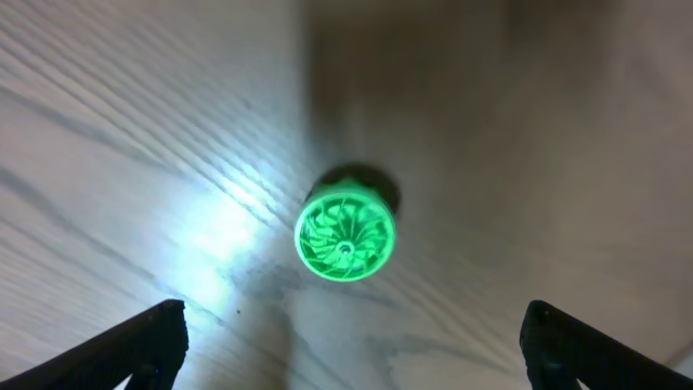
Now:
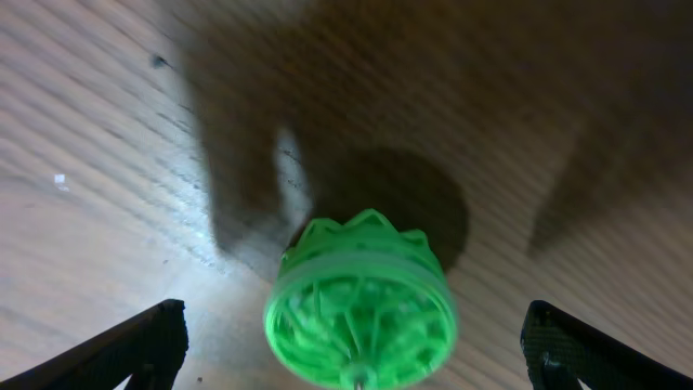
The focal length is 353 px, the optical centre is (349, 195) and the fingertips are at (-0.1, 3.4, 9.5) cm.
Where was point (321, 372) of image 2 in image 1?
[324, 258]
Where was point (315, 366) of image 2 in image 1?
[322, 253]
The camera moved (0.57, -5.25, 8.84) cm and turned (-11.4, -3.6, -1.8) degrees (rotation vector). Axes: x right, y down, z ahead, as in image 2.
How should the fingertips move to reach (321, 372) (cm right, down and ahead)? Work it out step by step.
Match in image 1: (324, 258)
Lens distortion: small
Without the rotation = (324, 258) rotated by (11.4, 3.6, 1.8) degrees = (346, 187)
Parallax in y = 187 - 372 = -185 px
Pixels from centre = 187 - 195 = -8 px
Depth = (focal length · move down - pixels from centre · move ahead) / parallax = (353 · (-5.25) - (-8) · 8.84) / (-185) = (-1853.25 - (-70.72)) / (-185) = -1782.53 / (-185) = 9.6 cm
Right of the camera = (x - centre x) · depth / focal length = (321 - 349) · 9.6 / 353 = -0.8 cm
Down from the camera = (y - centre y) · depth / focal length = (372 - 195) · 9.6 / 353 = 4.8 cm
Offset = (right, down, depth) - fingertips = (-0.8, 4.8, 9.6) - (-0.1, 3.4, 9.5) = (-0.7, 1.4, 0.1) cm
Would the fingertips close on that exact spot? maybe
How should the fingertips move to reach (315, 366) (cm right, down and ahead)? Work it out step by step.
Match in image 1: (322, 253)
Lens distortion: small
Without the rotation = (322, 253) rotated by (11.4, 3.6, 1.8) degrees = (344, 182)
Parallax in y = 182 - 366 = -184 px
Pixels from centre = 182 - 195 = -13 px
Depth = (focal length · move down - pixels from centre · move ahead) / parallax = (353 · (-5.25) - (-13) · 8.84) / (-184) = (-1853.25 - (-114.92)) / (-184) = -1738.33 / (-184) = 9.4 cm
Right of the camera = (x - centre x) · depth / focal length = (315 - 349) · 9.4 / 353 = -0.9 cm
Down from the camera = (y - centre y) · depth / focal length = (366 - 195) · 9.4 / 353 = 4.6 cm
Offset = (right, down, depth) - fingertips = (-0.9, 4.6, 9.4) - (-0.1, 3.4, 9.5) = (-0.8, 1.2, -0.1) cm
Would the fingertips close on that exact spot? maybe
